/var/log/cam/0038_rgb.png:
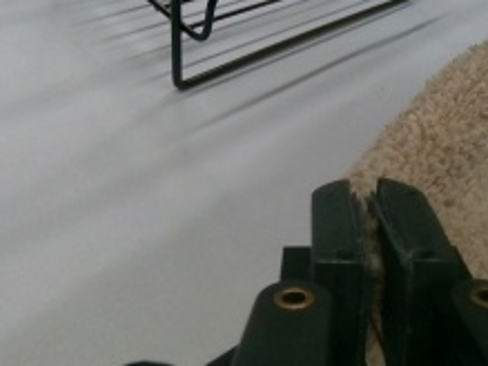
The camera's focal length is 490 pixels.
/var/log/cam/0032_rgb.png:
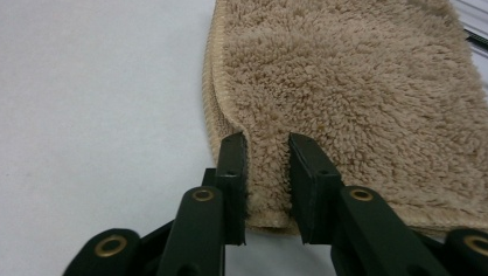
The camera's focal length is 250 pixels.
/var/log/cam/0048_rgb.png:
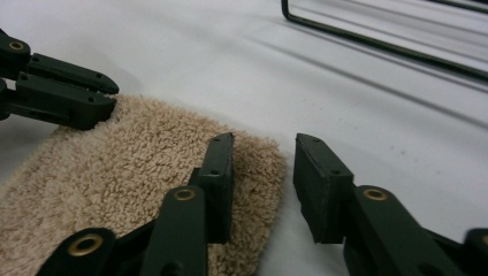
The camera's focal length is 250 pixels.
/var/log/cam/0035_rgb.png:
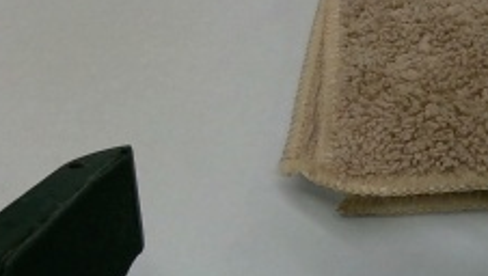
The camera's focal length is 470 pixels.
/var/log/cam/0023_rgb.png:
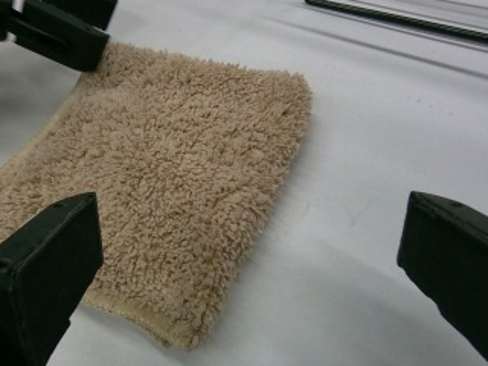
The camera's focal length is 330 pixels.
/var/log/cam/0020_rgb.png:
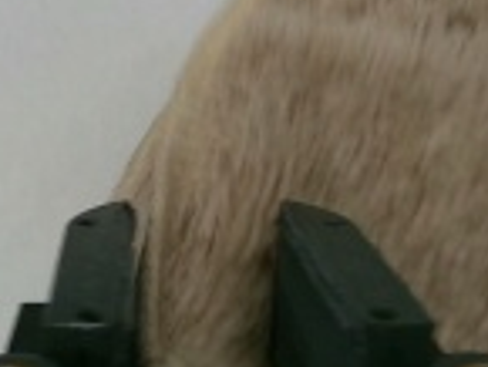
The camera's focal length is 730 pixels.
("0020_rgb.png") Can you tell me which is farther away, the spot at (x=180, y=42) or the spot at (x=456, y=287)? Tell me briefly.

I'd go with the spot at (x=180, y=42).

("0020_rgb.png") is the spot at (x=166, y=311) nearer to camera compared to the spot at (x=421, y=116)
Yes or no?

yes

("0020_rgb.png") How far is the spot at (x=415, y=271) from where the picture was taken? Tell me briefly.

Roughly 125 mm.

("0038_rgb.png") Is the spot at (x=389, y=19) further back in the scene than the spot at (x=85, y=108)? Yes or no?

yes

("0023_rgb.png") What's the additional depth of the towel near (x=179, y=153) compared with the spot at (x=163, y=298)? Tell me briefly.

It's 29 mm deeper.

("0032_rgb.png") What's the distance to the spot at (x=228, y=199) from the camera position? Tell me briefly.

The camera is 71 mm from the spot at (x=228, y=199).

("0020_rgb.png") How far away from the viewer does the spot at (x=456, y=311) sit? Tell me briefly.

119 mm or so.

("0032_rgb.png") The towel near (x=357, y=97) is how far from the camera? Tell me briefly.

I'd estimate 110 mm.

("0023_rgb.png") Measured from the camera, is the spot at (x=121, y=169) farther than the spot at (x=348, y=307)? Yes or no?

yes

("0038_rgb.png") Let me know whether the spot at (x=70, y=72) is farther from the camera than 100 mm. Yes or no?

yes

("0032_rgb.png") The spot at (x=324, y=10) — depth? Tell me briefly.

Somewhere near 139 mm.

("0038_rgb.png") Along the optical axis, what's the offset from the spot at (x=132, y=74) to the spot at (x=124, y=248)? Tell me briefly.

Close to -62 mm.

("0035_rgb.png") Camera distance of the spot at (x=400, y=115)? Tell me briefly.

It's 136 mm away.

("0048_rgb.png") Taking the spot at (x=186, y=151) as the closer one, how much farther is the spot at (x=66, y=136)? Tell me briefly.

The spot at (x=66, y=136) is farther by 27 mm.

